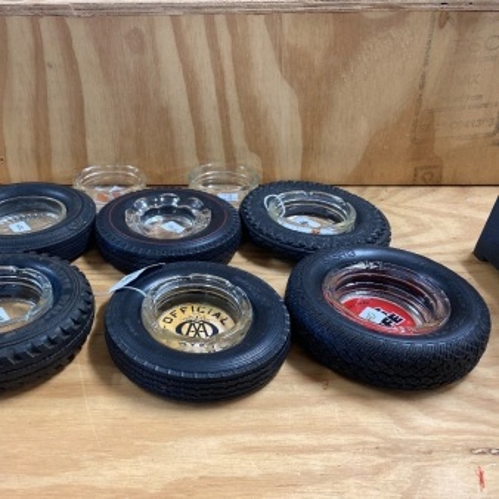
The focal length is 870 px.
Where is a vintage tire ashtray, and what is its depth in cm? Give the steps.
Location: (387, 316)
Opposite edges: (287, 290), (486, 344)
Span in the image = sqrt((486 - 287)^2 + (344 - 290)^2) = 206 px
True span: about 15.2 cm
Distance from the camera = focal length * true span / span in the image = 870 * 15.2 / 206 = 64.2 cm
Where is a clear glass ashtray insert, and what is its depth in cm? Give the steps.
Location: (387, 298)
Opposite edges: (324, 282), (449, 313)
Span in the image = sqrt((449 - 324)^2 + (313 - 282)^2) = 129 px
True span: about 10.2 cm
Distance from the camera = focal length * true span / span in the image = 870 * 10.2 / 129 = 68.8 cm
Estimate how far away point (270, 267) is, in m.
0.757
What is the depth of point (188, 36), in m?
0.792
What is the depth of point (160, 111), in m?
0.835
